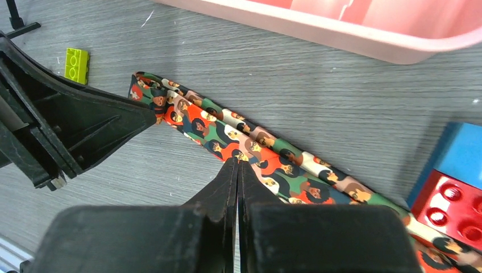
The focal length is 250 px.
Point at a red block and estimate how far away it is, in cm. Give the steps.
Location: (447, 205)
Edges: (444, 233), (467, 184)
Size in pixels = √((467 - 444)² + (233 - 184)²) = 54 px
Physical size ≈ 3.1 cm
Depth = focal length · physical size / size in pixels = 250 · 3.1 / 54 = 14.4 cm
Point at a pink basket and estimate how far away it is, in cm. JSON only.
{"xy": [424, 29], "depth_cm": 16.9}
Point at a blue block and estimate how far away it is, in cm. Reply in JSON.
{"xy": [456, 157], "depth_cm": 14.1}
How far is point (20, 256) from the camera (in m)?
0.458
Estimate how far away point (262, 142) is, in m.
0.222
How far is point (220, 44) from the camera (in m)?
0.242
